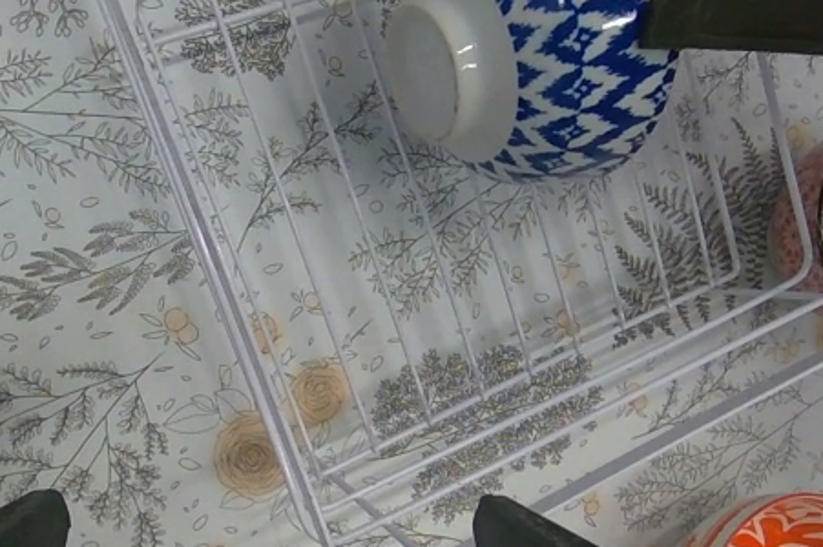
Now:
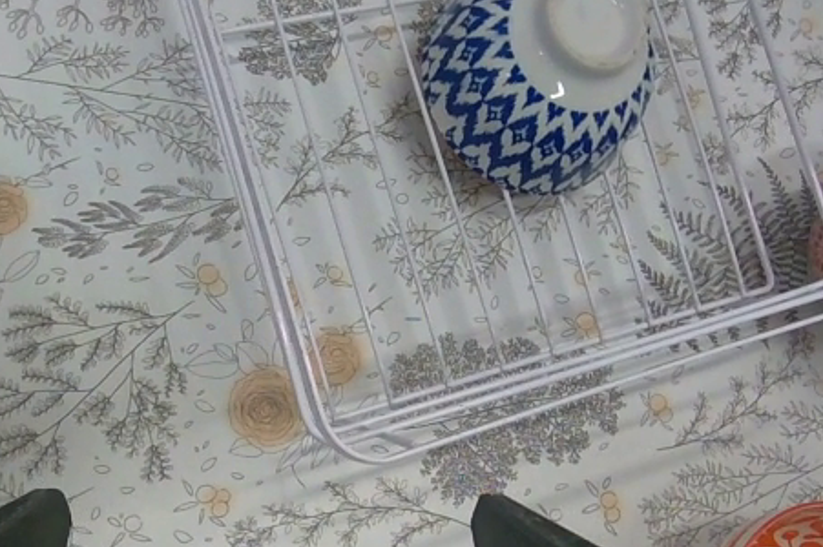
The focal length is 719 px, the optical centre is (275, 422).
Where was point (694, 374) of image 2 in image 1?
[667, 359]
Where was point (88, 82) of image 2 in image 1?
[7, 103]
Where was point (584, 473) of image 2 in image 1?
[566, 472]
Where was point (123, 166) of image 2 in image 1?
[64, 204]
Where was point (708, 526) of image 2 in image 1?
[677, 503]
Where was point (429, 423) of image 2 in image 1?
[418, 446]
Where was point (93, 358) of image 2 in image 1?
[63, 430]
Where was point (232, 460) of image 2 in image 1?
[224, 515]
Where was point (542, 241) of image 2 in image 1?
[522, 237]
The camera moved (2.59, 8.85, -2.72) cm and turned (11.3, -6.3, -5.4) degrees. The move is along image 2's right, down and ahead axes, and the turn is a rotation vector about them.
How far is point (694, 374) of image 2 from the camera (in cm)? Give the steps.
Same point in image 1: (667, 359)
Lens distortion: small
Corrected for the turn = (667, 359) rotated by (-11.3, 6.3, 5.4) degrees = (778, 546)
Shift in y = 546 - 374 = 172 px
Pixels from centre = 546 - 422 = 124 px
Depth = (focal length × move down - pixels from centre × move ahead) / shift = (719 × 8.85 - 124 × (-2.72)) / 172 = (6363.15 - (-337.28)) / 172 = 6700.43 / 172 = 39.0 cm
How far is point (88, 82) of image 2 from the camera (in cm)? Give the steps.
Same point in image 1: (7, 103)
Lens distortion: small
Corrected for the turn = (7, 103) rotated by (-11.3, 6.3, 5.4) degrees = (130, 250)
Shift in y = 250 - 82 = 168 px
Pixels from centre = 250 - 422 = -172 px
Depth = (focal length × move down - pixels from centre × move ahead) / shift = (719 × 8.85 - (-172) × (-2.72)) / 168 = (6363.15 - 467.84) / 168 = 5895.31 / 168 = 35.1 cm
